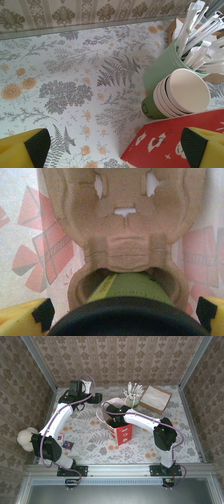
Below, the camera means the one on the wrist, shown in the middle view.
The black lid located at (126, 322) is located 33 mm from the end effector's fingertips.
